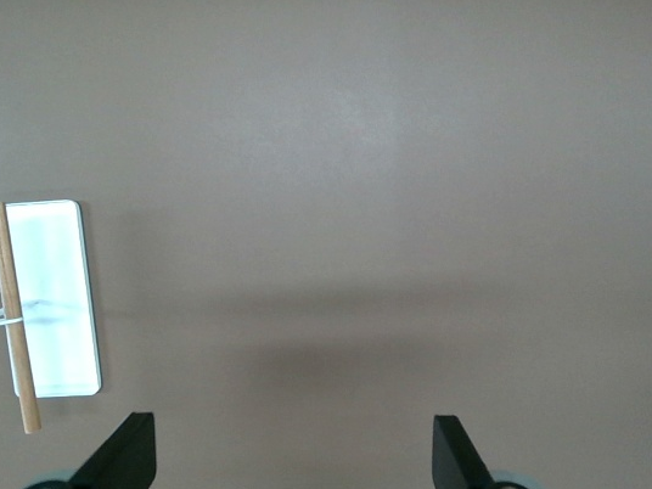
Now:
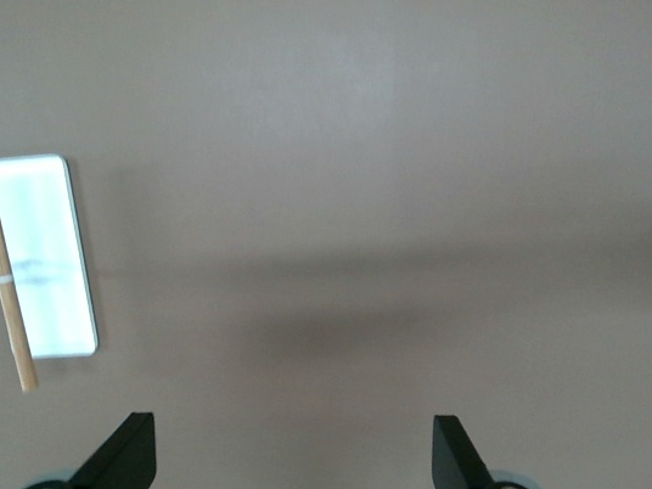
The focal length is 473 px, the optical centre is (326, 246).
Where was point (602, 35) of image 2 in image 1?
[591, 89]
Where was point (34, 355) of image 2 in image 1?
[38, 396]
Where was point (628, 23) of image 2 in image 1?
[614, 78]
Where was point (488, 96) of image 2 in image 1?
[484, 145]
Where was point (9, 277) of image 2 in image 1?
[19, 319]
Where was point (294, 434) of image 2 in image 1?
[296, 478]
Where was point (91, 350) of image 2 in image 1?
[95, 391]
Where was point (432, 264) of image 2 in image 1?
[433, 307]
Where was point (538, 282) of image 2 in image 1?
[537, 325]
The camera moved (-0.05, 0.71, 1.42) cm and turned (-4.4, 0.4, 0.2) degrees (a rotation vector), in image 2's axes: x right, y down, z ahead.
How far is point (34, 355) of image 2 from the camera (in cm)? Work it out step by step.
Same point in image 1: (38, 396)
Lens distortion: small
With the camera's turn undone = (38, 396) rotated by (4.4, -0.4, -0.2) degrees = (40, 358)
Parallax in x = 40 − 34 = 6 px, too small to triangulate
Depth ≈ 58.5 cm
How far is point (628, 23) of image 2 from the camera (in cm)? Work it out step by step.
Same point in image 1: (614, 78)
Lens distortion: small
With the camera's turn undone = (614, 78) rotated by (4.4, -0.4, -0.2) degrees = (618, 36)
Parallax in y = 36 − 23 = 13 px
Pixels from centre = 36 − 246 = -210 px
Depth = (focal length × move down − pixels from centre × move ahead) ÷ parallax = (473 × 0.71 − (-210) × 1.42) ÷ 13 = (335.83 − (-298.2)) ÷ 13 = 634.03 ÷ 13 = 48.8 cm
